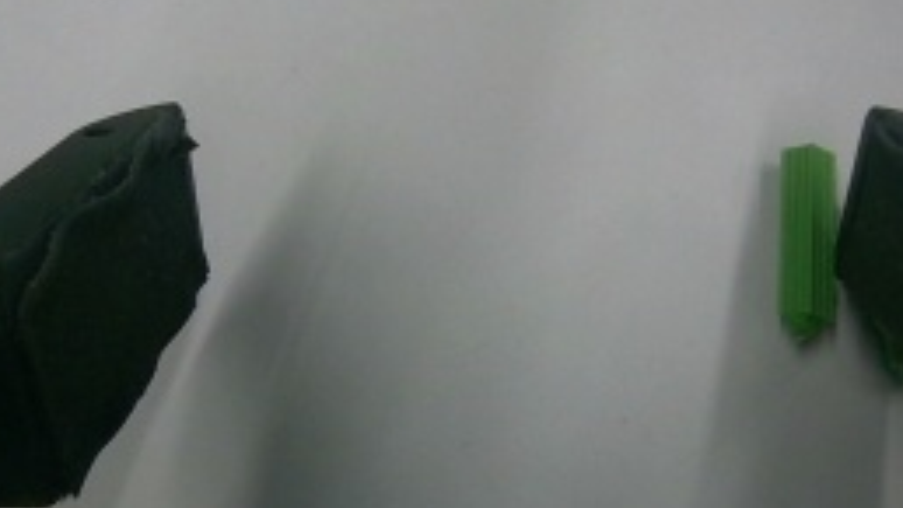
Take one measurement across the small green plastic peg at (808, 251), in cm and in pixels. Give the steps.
Real size ≈ 2.8 cm
Edge pixels: (808, 145), (808, 341)
Size in the image = 341 - 145 = 196 px
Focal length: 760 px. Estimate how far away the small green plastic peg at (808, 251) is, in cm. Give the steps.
Depth = focal length × real size / size in the image = 760 × 2.8 / 196 = 10.9 cm
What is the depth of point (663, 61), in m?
0.12
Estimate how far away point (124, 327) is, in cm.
7.3
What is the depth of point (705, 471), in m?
0.09
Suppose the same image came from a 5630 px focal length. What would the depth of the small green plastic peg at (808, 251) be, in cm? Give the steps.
Depth = focal length × real size / size in the image = 5630 × 2.8 / 196 = 80.4 cm
